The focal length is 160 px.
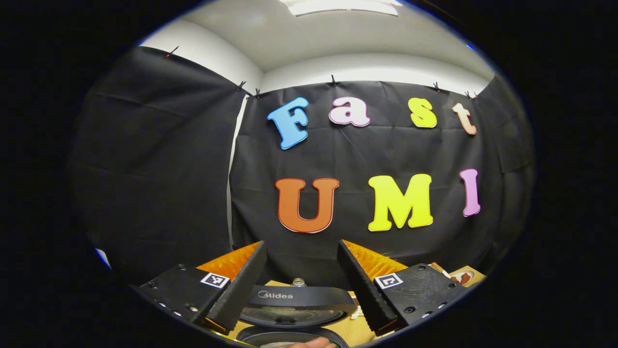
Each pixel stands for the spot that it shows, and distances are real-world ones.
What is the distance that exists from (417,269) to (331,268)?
25.64 inches

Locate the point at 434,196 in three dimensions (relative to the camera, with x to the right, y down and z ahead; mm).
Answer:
(592, 118, 533)

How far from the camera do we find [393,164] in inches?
24.40

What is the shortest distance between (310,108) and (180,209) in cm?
88.6

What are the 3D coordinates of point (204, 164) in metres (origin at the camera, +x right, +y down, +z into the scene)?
(-0.508, -0.059, 0.635)

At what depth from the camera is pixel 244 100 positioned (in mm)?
886

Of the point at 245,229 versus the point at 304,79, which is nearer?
the point at 245,229

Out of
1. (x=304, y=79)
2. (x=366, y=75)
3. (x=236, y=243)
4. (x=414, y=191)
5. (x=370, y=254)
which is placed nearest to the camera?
(x=370, y=254)

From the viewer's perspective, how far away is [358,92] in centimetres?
74.0

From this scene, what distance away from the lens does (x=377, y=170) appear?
25.19 inches

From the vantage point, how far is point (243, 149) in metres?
0.80

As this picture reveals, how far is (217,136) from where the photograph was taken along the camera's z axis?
27.57 inches

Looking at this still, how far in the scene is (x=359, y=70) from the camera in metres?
0.93

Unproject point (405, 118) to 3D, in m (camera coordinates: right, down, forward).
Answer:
(0.510, -0.333, 0.641)

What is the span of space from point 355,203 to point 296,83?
114.8 cm

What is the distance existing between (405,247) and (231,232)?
0.87 metres

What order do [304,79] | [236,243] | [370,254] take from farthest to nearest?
[304,79] → [236,243] → [370,254]

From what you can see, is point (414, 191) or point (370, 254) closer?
point (370, 254)

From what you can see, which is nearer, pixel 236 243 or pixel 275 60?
pixel 236 243

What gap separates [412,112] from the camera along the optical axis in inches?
24.98

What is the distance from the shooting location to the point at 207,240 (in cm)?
58.2

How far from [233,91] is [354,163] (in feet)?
2.87

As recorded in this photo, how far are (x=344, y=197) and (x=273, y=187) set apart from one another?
0.34 m
